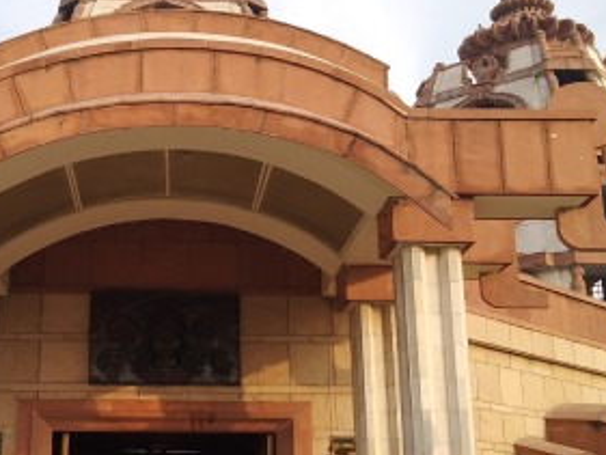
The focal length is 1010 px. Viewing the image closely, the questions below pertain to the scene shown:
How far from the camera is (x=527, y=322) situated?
1696cm

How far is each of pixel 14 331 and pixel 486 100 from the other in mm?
31389

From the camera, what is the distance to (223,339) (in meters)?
14.2

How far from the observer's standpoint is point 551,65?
41.4m

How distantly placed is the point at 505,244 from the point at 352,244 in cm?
196

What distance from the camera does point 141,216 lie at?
1339 centimetres

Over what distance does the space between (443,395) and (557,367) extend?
7.31 m

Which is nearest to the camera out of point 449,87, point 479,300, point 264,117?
point 264,117

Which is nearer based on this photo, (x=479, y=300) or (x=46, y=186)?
(x=46, y=186)

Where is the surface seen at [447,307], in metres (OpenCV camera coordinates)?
(1.49, 0.83, 10.89)

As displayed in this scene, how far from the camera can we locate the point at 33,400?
1358 cm

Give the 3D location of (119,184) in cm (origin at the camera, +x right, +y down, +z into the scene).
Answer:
(-229, -54, 1249)

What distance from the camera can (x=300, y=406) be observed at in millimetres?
14186

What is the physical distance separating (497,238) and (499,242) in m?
0.07

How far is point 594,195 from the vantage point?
11292 mm

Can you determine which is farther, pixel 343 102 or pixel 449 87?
pixel 449 87

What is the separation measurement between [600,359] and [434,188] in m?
8.54

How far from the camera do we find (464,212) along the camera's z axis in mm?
11184

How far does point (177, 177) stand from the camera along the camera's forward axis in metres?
12.5

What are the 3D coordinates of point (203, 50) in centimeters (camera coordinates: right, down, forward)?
(-109, -194, 1105)

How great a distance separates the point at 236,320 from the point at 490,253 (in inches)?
142

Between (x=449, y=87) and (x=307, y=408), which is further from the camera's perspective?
(x=449, y=87)

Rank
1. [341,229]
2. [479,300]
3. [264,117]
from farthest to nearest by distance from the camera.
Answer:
[479,300]
[341,229]
[264,117]
